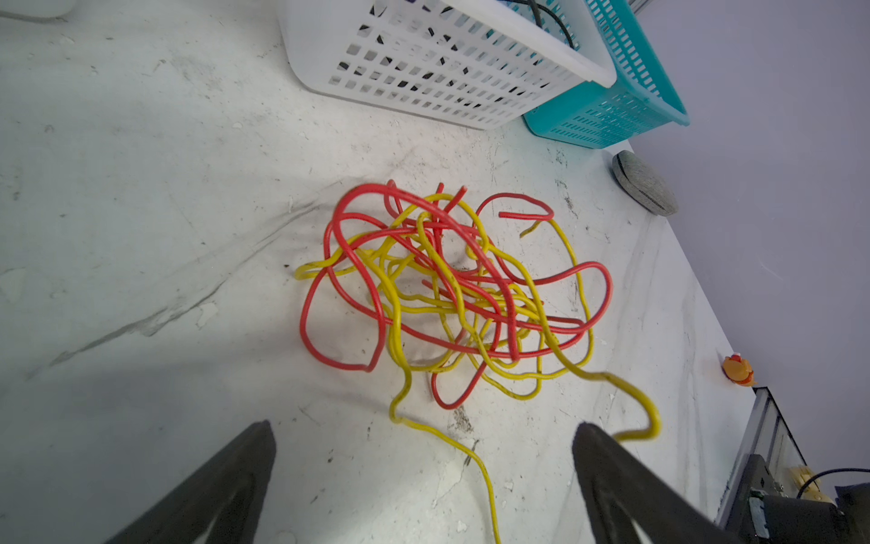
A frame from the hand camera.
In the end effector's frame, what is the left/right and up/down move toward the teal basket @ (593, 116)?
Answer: 19.0 centimetres right / 7.6 centimetres up.
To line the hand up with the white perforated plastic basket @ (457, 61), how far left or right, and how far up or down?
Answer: 2.1 centimetres right / 11.0 centimetres up.
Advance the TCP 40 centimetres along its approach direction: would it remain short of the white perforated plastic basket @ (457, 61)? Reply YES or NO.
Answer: NO.
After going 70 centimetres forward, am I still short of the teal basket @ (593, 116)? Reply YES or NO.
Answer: NO.
